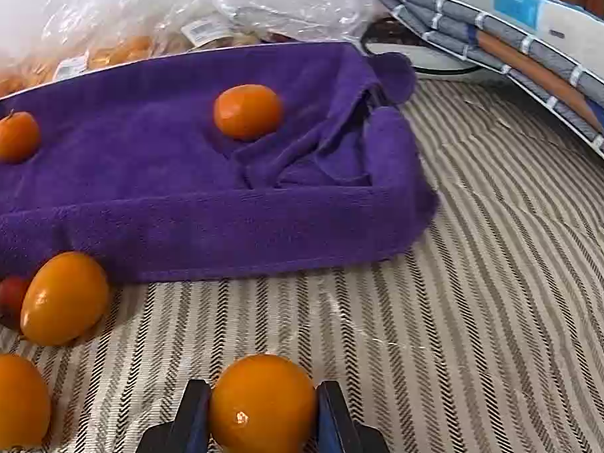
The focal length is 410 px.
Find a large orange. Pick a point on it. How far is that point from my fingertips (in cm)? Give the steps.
Where the fingertips would meet: pixel (265, 401), depth ~ 12.9 cm
Large orange: pixel (263, 404), depth ~ 10.2 cm
Forward = object depth - fingertip depth = 10.2 - 12.9 = -2.7 cm
Right of the fingertips ~ -0.1 cm
Down from the fingertips ~ -0.7 cm
Distance = sqrt(forward**2 + right**2 + down**2) = sqrt((-2.7)**2 + (-0.1)**2 + (-0.7)**2) = 2.8 cm
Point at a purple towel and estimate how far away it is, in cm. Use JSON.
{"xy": [134, 181], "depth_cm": 22.1}
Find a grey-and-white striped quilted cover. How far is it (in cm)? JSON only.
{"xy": [586, 359], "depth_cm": 12.2}
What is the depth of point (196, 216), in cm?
15.0
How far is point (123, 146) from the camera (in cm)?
25.1
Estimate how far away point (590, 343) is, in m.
0.126
